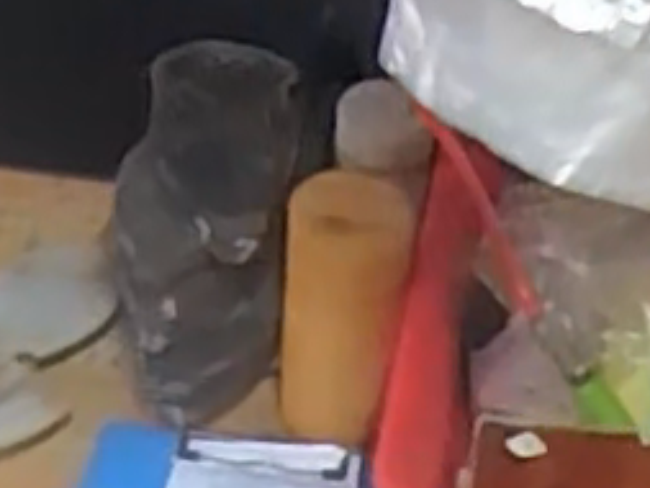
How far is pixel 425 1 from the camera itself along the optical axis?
66.1 centimetres

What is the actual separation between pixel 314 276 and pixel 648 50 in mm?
444

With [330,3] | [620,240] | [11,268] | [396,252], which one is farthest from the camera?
[330,3]

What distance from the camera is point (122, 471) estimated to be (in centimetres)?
107.3

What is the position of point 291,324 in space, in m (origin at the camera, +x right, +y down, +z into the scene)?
(-0.022, 0.053, 1.053)

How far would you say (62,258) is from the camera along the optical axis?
1229 millimetres

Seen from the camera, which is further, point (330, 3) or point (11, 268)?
point (330, 3)

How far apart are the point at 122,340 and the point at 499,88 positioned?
1.894 ft

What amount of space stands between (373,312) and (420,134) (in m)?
0.13

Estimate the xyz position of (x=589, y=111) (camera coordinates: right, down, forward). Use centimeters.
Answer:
(10.4, -5.2, 63.5)

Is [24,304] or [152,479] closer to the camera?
[152,479]

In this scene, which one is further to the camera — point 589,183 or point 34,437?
point 34,437

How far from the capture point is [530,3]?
0.59 m

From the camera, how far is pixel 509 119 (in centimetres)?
64.7

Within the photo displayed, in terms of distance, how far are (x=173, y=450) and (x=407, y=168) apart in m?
0.25

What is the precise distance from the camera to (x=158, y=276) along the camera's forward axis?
1050 millimetres

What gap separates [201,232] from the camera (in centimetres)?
103.4

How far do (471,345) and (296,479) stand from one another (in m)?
0.16

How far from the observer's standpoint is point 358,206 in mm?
1002

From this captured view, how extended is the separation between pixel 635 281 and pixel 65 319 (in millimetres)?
420

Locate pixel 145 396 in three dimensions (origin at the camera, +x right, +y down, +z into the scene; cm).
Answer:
(-12.3, 10.5, 109.9)

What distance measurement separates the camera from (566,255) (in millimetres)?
1043

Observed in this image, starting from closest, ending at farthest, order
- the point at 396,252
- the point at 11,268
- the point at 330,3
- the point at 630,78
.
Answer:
the point at 630,78 < the point at 396,252 < the point at 11,268 < the point at 330,3
